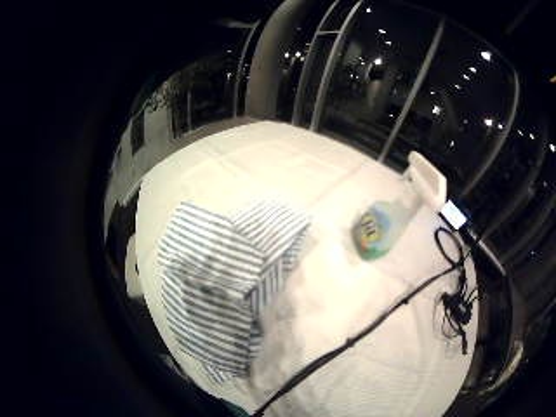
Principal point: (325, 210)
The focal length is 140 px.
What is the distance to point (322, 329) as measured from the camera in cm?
15.7

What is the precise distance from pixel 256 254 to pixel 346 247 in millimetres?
167

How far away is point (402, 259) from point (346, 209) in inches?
7.11

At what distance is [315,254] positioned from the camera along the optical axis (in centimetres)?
24.6

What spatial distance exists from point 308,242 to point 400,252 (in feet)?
0.694

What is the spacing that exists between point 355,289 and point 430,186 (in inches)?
7.59

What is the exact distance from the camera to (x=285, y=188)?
1.149 feet

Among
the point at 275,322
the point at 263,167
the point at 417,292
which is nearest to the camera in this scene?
the point at 275,322

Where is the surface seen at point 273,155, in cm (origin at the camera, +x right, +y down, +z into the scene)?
(-18.7, -19.6, 46.4)

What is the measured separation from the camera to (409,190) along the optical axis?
6.26 inches

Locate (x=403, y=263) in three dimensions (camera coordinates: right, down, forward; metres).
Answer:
(0.175, 0.119, 0.274)

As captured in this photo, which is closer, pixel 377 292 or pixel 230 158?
pixel 377 292

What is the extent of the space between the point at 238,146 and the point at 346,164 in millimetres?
438

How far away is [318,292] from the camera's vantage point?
198mm

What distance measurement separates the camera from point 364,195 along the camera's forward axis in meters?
0.412

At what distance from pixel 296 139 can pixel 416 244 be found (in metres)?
0.646

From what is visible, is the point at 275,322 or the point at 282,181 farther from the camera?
the point at 282,181

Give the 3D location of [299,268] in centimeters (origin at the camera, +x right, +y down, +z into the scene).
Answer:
(-4.3, 9.6, 22.0)

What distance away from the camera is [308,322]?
161mm

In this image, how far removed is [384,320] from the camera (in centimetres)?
17.6

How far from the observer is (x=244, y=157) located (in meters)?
0.410

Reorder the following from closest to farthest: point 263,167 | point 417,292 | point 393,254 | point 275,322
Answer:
point 275,322, point 417,292, point 393,254, point 263,167
